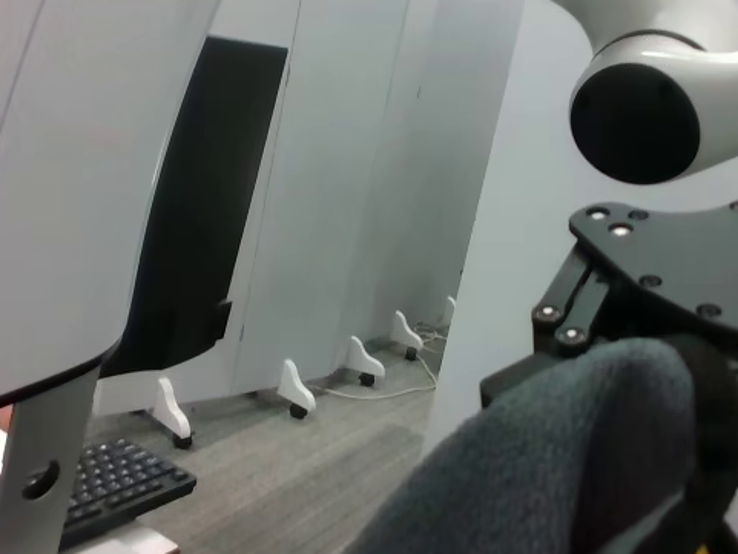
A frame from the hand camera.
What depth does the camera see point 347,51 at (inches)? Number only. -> 96.5
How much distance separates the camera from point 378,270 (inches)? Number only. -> 117.1
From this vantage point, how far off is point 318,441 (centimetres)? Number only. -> 246.5
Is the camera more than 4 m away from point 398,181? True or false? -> false
